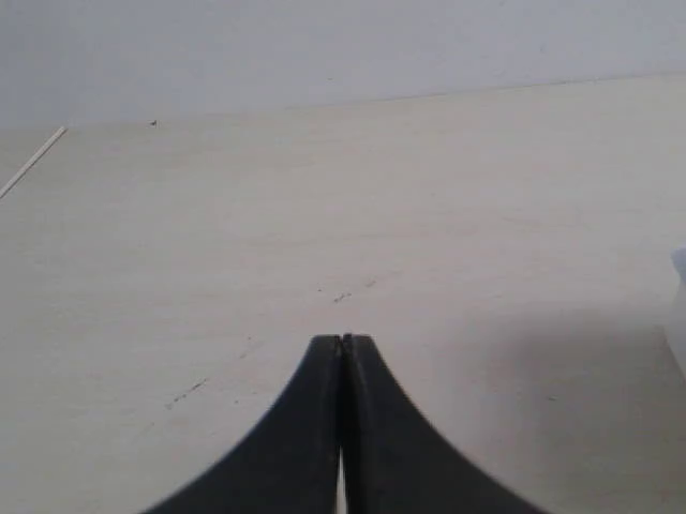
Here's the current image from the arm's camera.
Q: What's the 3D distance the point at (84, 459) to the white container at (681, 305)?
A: 35.5 centimetres
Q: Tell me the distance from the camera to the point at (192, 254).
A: 43.7 centimetres
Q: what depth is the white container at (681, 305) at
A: 31.8 centimetres
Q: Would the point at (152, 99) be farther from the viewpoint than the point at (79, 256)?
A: Yes
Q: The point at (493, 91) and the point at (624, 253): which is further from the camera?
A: The point at (493, 91)
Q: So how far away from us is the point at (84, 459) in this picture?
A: 29.4 centimetres
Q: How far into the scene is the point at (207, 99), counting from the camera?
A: 65.3 centimetres
